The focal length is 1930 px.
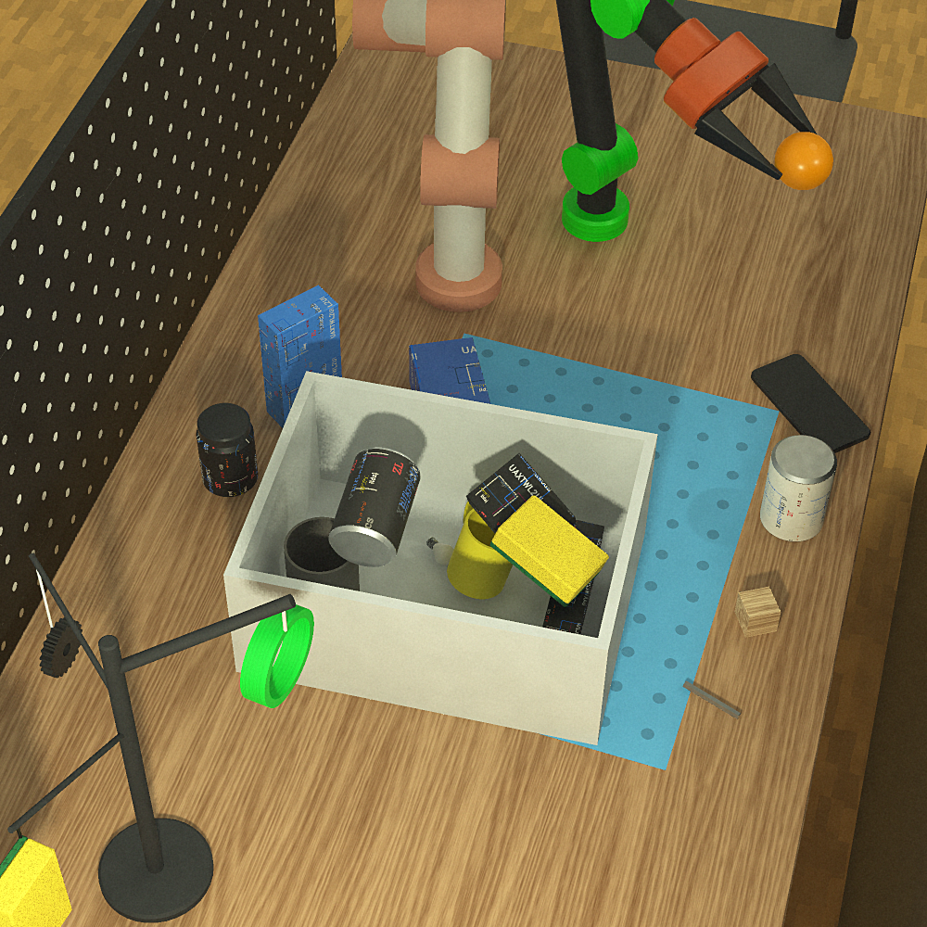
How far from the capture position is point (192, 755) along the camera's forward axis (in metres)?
2.033

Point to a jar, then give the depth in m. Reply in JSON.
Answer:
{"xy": [226, 450], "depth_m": 2.206}

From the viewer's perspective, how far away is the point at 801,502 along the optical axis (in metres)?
2.179

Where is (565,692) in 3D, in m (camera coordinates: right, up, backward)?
(0.105, -0.235, -1.988)

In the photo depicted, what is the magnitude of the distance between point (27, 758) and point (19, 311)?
0.473 m

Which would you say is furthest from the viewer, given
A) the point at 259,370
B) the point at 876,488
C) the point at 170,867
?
the point at 876,488

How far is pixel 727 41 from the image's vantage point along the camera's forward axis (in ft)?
7.383

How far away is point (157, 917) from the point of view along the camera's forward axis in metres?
1.894

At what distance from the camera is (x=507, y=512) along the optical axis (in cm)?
208.9

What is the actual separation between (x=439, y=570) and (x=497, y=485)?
0.153 m

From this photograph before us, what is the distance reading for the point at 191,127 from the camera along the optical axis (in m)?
2.439

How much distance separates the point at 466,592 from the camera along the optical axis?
2.154m

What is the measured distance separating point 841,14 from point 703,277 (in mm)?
1042

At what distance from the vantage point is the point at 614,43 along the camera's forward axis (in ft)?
11.066

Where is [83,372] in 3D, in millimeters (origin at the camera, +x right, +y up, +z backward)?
(-445, 107, -2267)

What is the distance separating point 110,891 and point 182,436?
623 mm

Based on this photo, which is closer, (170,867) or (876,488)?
(170,867)

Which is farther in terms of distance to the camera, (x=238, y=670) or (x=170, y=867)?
(x=238, y=670)
